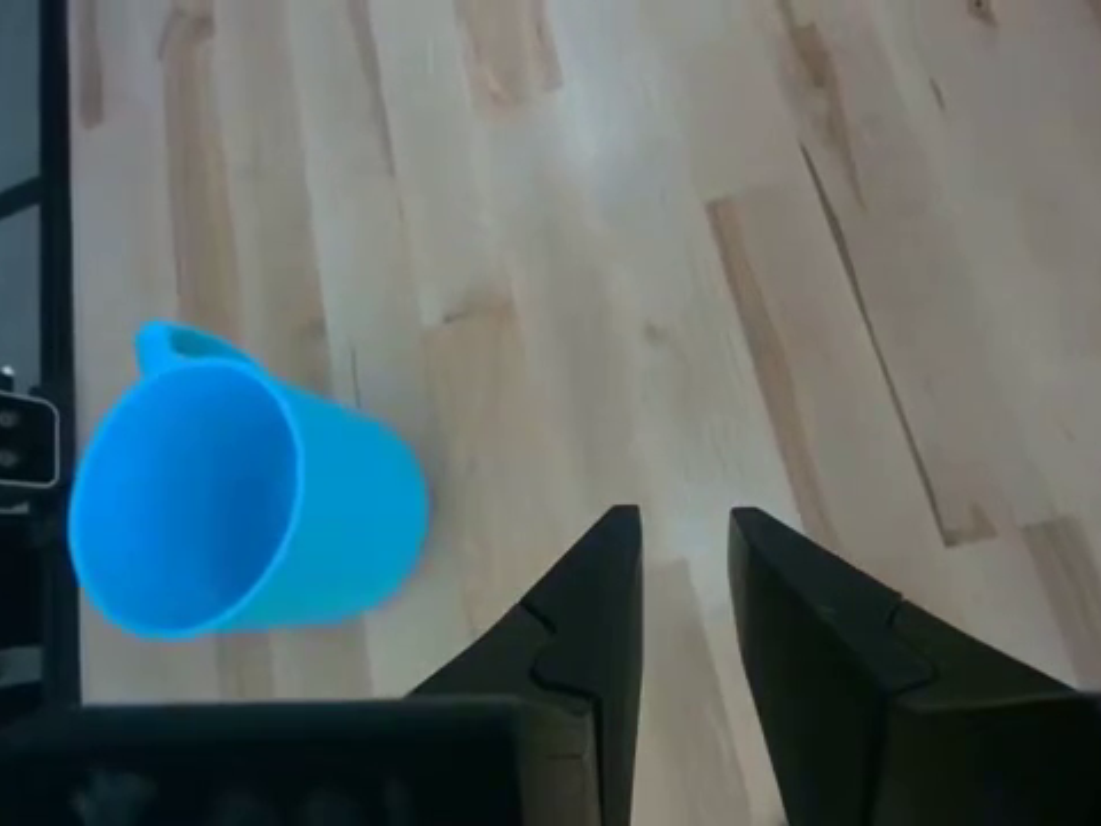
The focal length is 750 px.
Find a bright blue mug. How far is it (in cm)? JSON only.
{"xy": [251, 503], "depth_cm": 29.3}
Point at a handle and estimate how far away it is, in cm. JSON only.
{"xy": [173, 343], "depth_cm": 25.9}
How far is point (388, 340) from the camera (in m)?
0.326
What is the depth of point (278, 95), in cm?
37.6
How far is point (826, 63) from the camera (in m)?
0.307
